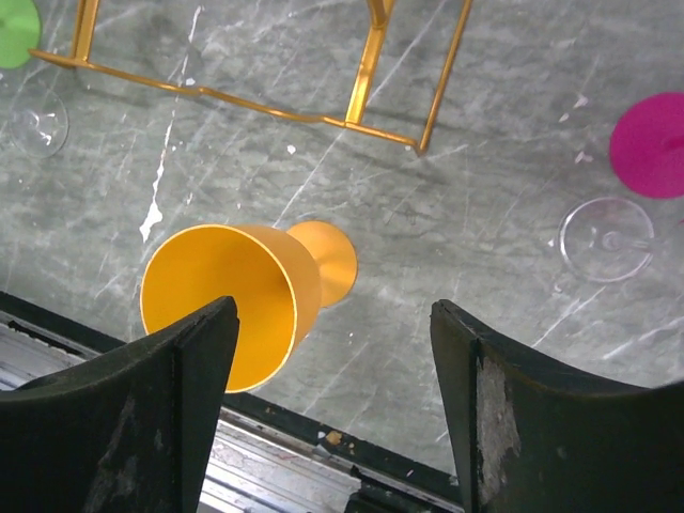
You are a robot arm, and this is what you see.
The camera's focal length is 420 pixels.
Input: How far is the point at column 666, row 19 from where the picture was taken? Tell me briefly.
Output: About 0.294m.
Input: Camera distance of the point at column 320, row 208? Tell me briefly.
Output: 0.357m.
Input: Estimate the camera's range to the point at column 549, row 109. Tell me briefly.
Output: Looks like 0.314m.
Input: Is the point at column 244, row 261 in excess of 0.7m from the lens? (Y/N)
Output: N
Input: Would you say the point at column 504, row 301 sits under 0.6m away from the camera? (Y/N)
Output: Y
Input: Tell me if the point at column 570, row 108 is beyond 0.16m from the camera. (Y/N)
Output: Y
Input: From the camera, how far is the point at column 649, row 146? Tell me briefly.
Output: It's roughly 0.301m from the lens.
